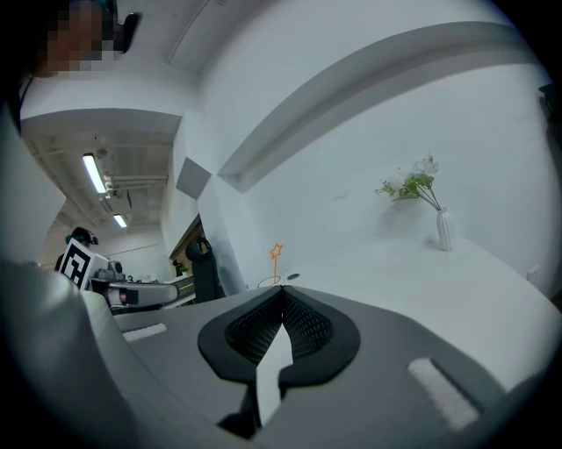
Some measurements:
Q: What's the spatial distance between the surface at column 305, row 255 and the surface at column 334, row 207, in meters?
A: 0.288 meters
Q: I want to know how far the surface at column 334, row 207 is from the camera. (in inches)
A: 21.6 inches
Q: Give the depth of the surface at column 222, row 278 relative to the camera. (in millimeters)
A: 922 millimeters
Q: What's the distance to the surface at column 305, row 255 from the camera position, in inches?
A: 26.4 inches
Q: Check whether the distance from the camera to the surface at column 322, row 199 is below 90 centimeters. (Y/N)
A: Y
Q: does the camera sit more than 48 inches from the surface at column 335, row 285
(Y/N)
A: N
